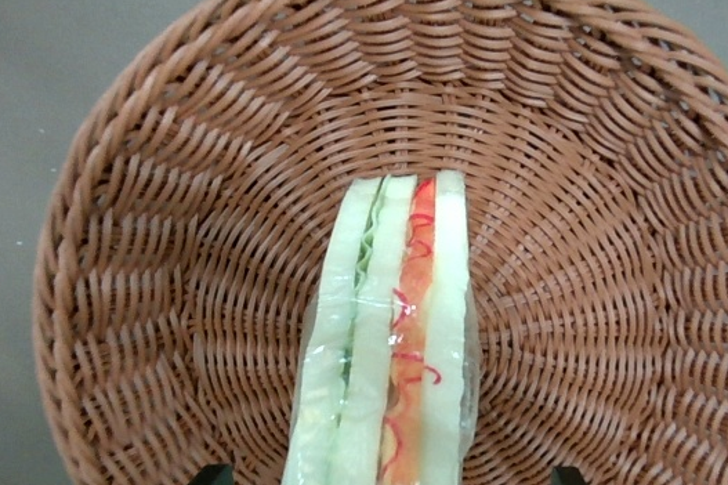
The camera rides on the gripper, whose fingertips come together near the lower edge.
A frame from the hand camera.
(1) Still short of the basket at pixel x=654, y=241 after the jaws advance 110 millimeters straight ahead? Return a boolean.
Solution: False
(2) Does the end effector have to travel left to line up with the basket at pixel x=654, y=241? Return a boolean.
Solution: False
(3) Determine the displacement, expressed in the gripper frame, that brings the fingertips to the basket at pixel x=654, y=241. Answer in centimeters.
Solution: 10.8 centimeters to the right / 6.7 centimeters up / 8.2 centimeters forward.
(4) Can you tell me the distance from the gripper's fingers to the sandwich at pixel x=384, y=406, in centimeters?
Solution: About 2.4 centimeters.
